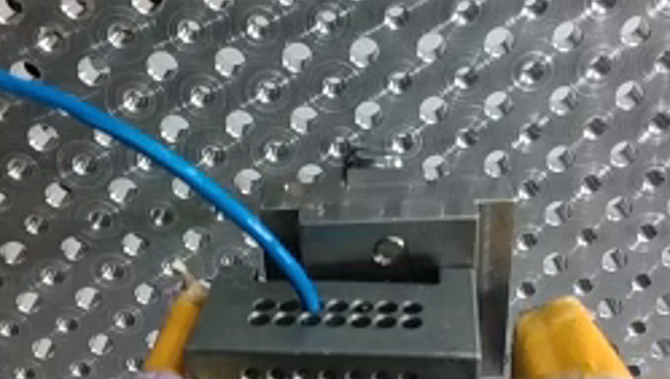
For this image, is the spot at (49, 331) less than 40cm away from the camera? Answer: Yes.
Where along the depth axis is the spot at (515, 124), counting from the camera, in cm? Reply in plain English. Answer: It's about 25.1cm away.
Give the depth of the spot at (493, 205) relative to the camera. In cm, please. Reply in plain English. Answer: Roughly 13.3cm.
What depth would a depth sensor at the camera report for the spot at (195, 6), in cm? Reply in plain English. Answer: It's roughly 23.4cm from the lens.
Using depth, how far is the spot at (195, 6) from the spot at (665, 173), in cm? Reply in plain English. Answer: Straight line: 15.6cm.
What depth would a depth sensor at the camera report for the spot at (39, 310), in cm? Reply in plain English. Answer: About 28.3cm from the camera.
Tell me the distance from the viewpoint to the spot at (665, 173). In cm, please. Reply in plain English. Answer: Approximately 25.8cm.
